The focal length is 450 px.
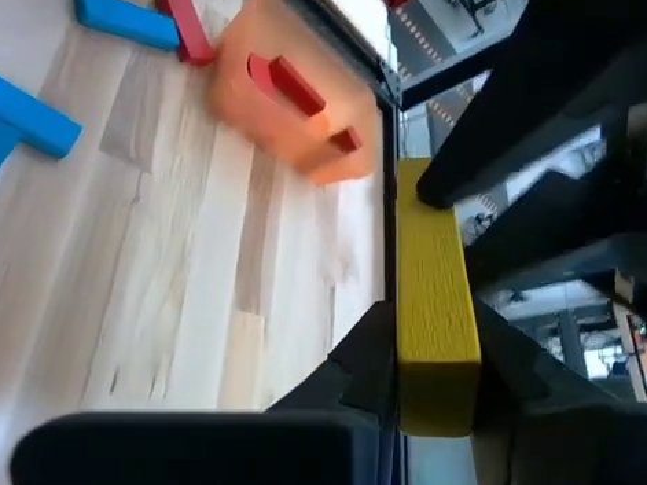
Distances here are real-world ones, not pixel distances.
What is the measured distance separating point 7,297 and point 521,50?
0.965 ft

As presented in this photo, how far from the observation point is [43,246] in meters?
0.294

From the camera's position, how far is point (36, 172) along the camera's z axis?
0.993 ft

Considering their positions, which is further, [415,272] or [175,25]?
[175,25]

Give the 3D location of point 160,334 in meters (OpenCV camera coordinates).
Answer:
(-0.117, 0.067, 0.335)

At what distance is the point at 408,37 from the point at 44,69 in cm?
333.3

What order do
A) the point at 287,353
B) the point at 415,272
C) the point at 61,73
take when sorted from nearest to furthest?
the point at 415,272
the point at 61,73
the point at 287,353

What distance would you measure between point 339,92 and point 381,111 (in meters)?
0.165

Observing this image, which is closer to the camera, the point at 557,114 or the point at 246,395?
the point at 557,114

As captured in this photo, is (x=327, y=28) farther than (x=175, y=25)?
Yes

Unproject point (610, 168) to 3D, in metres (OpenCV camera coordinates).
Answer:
(0.106, -0.028, 0.154)

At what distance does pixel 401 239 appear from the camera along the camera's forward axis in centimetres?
10.8

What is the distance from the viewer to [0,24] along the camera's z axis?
312mm

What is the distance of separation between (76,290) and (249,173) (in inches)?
7.65

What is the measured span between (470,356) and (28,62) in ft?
1.171

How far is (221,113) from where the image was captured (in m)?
0.426

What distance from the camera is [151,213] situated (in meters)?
0.356

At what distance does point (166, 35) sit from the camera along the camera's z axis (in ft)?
1.293

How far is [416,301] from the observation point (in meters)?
0.090

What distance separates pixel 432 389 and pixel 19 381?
27.1 cm

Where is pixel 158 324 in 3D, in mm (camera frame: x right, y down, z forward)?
(-118, 60, 337)

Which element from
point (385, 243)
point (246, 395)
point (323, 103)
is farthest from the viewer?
point (385, 243)

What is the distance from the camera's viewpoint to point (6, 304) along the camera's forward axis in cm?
27.2
